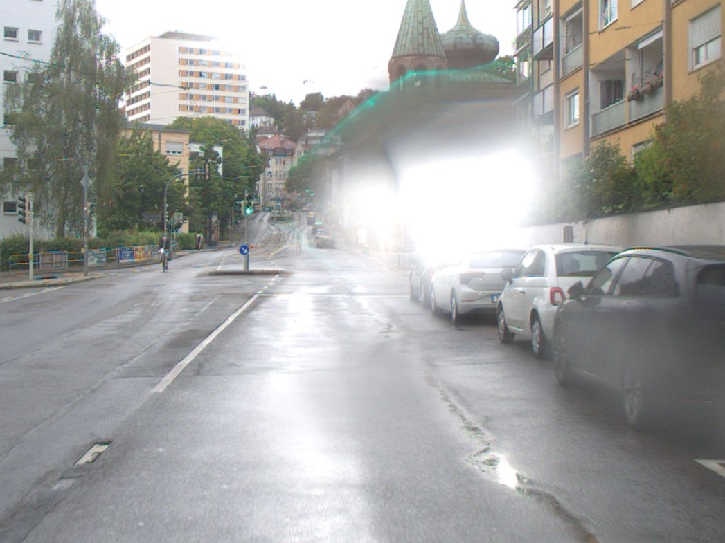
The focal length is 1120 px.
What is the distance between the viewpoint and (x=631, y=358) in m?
9.68

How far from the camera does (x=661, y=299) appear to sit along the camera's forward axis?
9.22 metres

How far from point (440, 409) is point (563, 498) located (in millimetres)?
3905

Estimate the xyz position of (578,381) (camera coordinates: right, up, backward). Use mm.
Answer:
(2293, -1112, -12049)

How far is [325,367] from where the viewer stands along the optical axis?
14539mm

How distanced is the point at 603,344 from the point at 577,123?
34710 millimetres

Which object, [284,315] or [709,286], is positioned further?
[284,315]

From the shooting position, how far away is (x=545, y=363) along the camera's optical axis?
50.0ft

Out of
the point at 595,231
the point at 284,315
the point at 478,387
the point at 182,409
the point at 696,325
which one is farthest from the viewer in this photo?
the point at 595,231

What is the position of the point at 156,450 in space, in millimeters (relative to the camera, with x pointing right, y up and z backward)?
(-1629, -1353, -8836)

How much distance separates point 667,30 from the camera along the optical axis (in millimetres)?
32710

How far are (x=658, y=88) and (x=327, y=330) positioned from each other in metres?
17.7

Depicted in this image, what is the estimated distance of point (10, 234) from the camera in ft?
239

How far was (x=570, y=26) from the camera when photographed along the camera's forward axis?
152 ft

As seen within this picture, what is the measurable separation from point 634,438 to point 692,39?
24757mm

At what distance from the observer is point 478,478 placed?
26.6 ft

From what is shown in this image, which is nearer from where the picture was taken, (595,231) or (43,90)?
(595,231)

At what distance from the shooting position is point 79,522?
21.5 ft

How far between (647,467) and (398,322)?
14.0 m

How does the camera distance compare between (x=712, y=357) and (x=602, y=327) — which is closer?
(x=712, y=357)

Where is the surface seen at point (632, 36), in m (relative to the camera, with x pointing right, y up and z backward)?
(8.79, 7.32, -36.61)

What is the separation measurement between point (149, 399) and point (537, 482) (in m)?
5.04

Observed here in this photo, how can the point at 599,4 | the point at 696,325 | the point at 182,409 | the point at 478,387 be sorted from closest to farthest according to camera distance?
the point at 696,325
the point at 182,409
the point at 478,387
the point at 599,4
